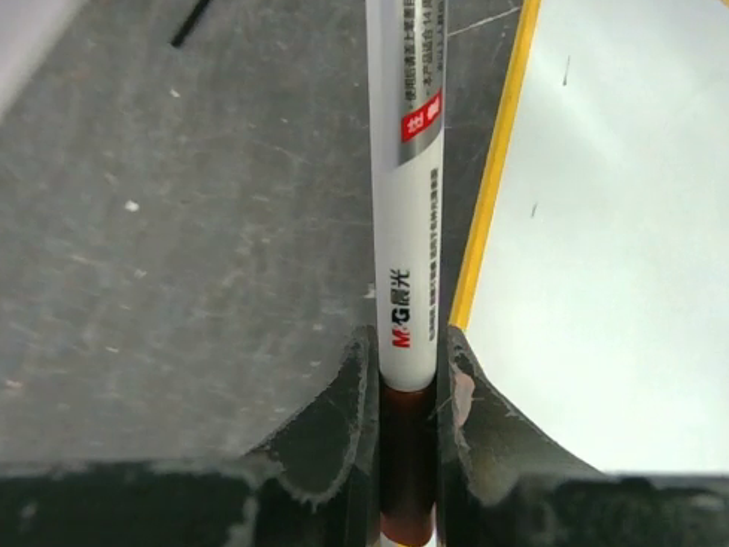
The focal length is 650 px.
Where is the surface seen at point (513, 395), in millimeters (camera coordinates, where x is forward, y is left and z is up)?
(267, -63, -51)

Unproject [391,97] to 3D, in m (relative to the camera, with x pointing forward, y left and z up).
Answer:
(0.083, -0.004, 0.023)

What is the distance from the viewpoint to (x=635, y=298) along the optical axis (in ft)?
1.009

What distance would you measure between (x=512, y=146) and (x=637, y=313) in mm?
110

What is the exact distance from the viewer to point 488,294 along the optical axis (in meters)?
0.260

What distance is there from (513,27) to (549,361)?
0.320 m

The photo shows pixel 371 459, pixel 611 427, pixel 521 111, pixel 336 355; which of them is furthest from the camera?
pixel 336 355

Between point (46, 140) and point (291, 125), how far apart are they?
0.203 metres

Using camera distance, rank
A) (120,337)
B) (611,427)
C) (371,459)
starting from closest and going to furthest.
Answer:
(371,459), (611,427), (120,337)

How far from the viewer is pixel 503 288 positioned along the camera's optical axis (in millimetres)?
264

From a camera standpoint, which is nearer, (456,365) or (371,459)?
(371,459)

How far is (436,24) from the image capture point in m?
0.079

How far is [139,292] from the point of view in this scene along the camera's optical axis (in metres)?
0.501

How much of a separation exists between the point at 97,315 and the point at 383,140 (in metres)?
0.465

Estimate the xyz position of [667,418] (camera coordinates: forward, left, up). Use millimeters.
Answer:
(318, -155, -74)

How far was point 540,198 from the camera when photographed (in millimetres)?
275

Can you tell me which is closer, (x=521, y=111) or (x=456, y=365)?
(x=456, y=365)

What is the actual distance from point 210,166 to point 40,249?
0.147 metres

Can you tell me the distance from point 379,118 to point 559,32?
23.3 cm

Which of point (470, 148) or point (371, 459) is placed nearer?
point (371, 459)

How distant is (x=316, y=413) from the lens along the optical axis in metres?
0.097

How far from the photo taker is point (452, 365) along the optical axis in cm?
11.5

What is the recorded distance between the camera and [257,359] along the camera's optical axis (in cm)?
47.5
